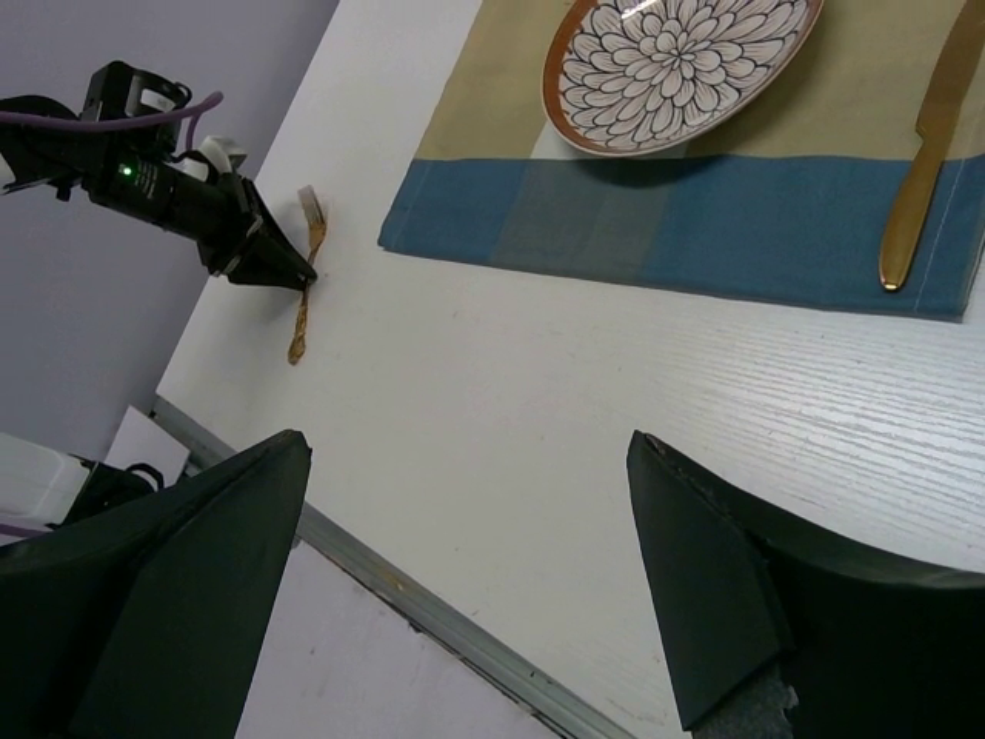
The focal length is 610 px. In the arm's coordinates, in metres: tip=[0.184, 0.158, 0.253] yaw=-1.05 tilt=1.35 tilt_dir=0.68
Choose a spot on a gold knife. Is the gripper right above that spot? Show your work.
Gold knife: pixel (959, 57)
Where the gripper would land: (731, 554)
Offset right in the image ≈ 0.168 m
Offset up in the image ≈ 0.262 m
Image right, in the arm's axes = (cos(yaw), sin(yaw)) = (cos(-1.05), sin(-1.05)) = (0.498, -0.867)
Image up, in the arm's axes = (-sin(yaw), cos(yaw)) = (0.867, 0.498)
Move = offset right * image right + offset up * image up = 0.168 * (0.498, -0.867) + 0.262 * (0.867, 0.498) = (0.311, -0.015) m
New position = tip + move = (0.184, 0.158) + (0.311, -0.015) = (0.495, 0.143) m
Length of the move = sqrt(0.311^2 + (-0.015)^2) = 0.311 m
Lined up (within 0.02 m)? 0.311 >= 0.02, so no
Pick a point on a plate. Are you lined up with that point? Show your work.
Plate: pixel (644, 76)
Where the gripper would land: (731, 554)
Offset right in the image ≈ -0.007 m
Offset up in the image ≈ 0.357 m
Image right, in the arm's axes = (cos(yaw), sin(yaw)) = (cos(-1.05), sin(-1.05)) = (0.498, -0.867)
Image up, in the arm's axes = (-sin(yaw), cos(yaw)) = (0.867, 0.498)
Move = offset right * image right + offset up * image up = -0.007 * (0.498, -0.867) + 0.357 * (0.867, 0.498) = (0.306, 0.184) m
New position = tip + move = (0.184, 0.158) + (0.306, 0.184) = (0.490, 0.342) m
Length of the move = sqrt(0.306^2 + 0.184^2) = 0.357 m
Lined up (within 0.02 m)? 0.357 >= 0.02, so no
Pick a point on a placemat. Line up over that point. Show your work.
Placemat: pixel (771, 208)
Where the gripper would land: (731, 554)
Offset right in the image ≈ 0.058 m
Offset up in the image ≈ 0.207 m
Image right, in the arm's axes = (cos(yaw), sin(yaw)) = (cos(-1.05), sin(-1.05)) = (0.498, -0.867)
Image up, in the arm's axes = (-sin(yaw), cos(yaw)) = (0.867, 0.498)
Move = offset right * image right + offset up * image up = 0.058 * (0.498, -0.867) + 0.207 * (0.867, 0.498) = (0.208, 0.053) m
New position = tip + move = (0.184, 0.158) + (0.208, 0.053) = (0.392, 0.211) m
Length of the move = sqrt(0.208^2 + 0.053^2) = 0.215 m
Lined up before moving (within 0.02 m)? 0.215 >= 0.02, so no
